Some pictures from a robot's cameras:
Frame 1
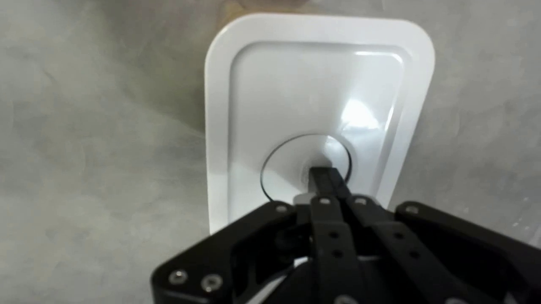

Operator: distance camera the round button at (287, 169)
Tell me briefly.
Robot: 18.0 cm, roughly.
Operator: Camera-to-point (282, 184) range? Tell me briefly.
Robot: Estimated at 18.4 cm.
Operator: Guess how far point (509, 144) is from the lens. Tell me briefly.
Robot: It's roughly 39.2 cm from the lens.
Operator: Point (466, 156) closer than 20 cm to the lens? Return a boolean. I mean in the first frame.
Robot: false
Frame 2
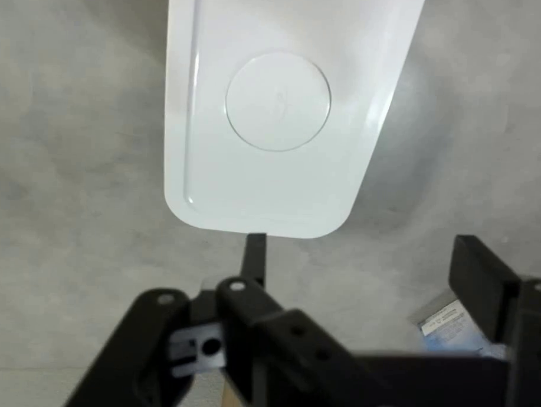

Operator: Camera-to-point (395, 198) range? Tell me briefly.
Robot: Point (395, 198) sits about 44.4 cm away.
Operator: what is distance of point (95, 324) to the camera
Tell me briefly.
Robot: Maybe 54.8 cm.
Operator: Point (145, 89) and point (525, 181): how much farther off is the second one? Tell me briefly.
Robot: Roughly 6.7 cm farther from the camera.
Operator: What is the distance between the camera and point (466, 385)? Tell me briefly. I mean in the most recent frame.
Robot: Estimated at 8.6 cm.
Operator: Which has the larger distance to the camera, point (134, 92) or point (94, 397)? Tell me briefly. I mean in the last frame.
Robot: Probably point (134, 92).
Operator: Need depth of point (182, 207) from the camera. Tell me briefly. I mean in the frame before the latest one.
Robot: Somewhere near 37.3 cm.
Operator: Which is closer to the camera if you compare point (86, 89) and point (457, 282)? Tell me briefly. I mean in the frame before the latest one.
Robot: The closer one is point (457, 282).
